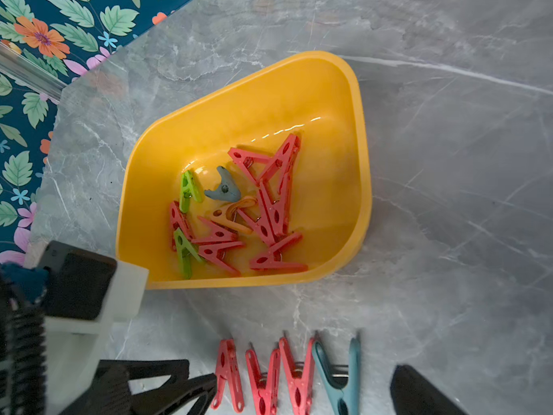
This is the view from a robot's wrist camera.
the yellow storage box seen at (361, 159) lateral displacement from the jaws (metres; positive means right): +0.066
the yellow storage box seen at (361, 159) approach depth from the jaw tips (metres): 0.105
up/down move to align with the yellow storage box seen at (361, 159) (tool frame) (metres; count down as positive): -0.048
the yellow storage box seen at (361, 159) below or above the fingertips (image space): above
